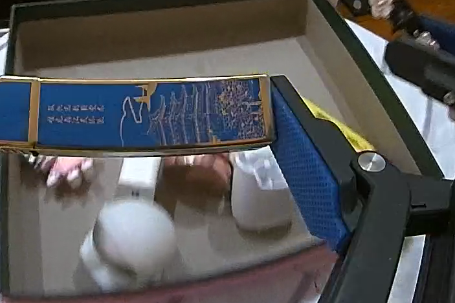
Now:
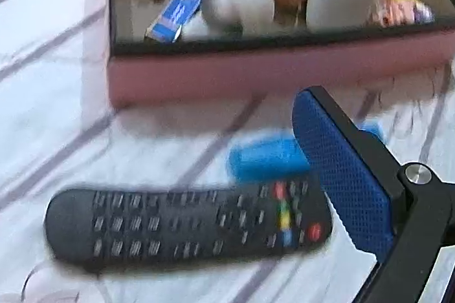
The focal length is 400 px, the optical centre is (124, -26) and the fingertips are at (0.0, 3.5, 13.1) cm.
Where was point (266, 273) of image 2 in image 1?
out of view
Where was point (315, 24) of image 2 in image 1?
[240, 221]
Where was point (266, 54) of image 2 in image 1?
[169, 288]
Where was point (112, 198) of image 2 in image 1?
out of view
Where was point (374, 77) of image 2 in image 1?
[311, 263]
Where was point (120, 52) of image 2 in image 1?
[9, 297]
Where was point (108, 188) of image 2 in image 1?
out of view
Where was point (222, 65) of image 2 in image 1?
[121, 297]
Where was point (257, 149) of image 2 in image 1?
out of view
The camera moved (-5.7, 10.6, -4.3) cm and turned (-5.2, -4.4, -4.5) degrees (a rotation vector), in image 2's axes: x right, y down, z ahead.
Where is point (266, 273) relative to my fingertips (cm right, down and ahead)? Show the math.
In image 1: out of view, so can't triangulate
Depth ~ 15.1 cm
Right of the camera ~ 7.2 cm
Down from the camera ~ 15.2 cm
Offset = (right, down, depth) - fingertips = (7.2, 15.2, 15.1) - (0.0, 3.5, 13.1) = (7.2, 11.7, 2.0) cm
Would the fingertips close on that exact spot? no
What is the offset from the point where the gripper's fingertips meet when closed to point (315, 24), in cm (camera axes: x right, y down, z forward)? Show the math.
In image 1: (240, 221)
Lens distortion: too large to triangulate
Depth ~ 26.6 cm
Right of the camera ~ 13.9 cm
Down from the camera ~ 3.7 cm
Offset = (right, down, depth) - fingertips = (13.9, 3.7, 26.6) - (0.0, 3.5, 13.1) = (13.9, 0.2, 13.5) cm
Would the fingertips close on that exact spot? no
